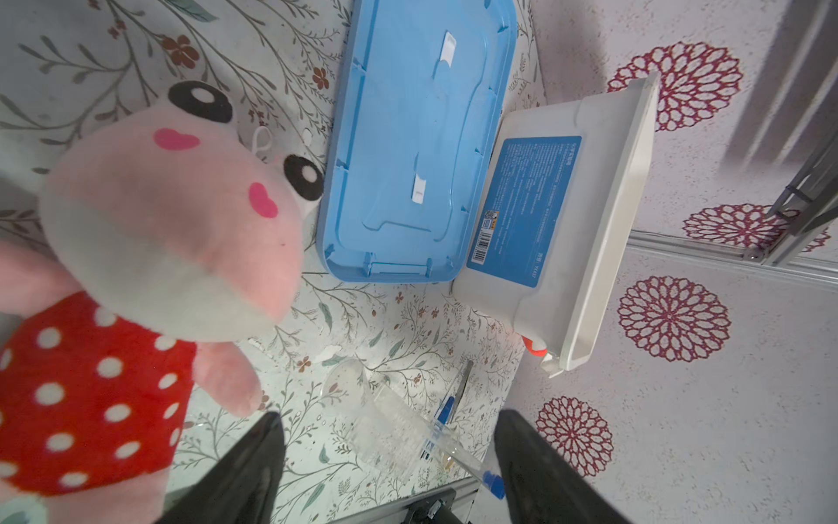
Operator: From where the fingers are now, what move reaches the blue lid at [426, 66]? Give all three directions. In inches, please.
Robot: right: 1.4 in / up: 4.7 in / forward: 11.1 in
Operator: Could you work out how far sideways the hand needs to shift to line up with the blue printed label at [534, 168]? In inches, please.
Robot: right: 7.5 in
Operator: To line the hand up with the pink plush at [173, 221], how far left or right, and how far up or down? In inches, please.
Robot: left: 3.3 in / up: 2.0 in
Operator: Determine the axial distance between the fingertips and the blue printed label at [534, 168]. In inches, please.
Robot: 13.0 in
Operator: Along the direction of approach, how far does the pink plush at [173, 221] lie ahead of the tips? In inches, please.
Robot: 1.8 in
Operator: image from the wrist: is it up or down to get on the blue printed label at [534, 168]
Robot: up
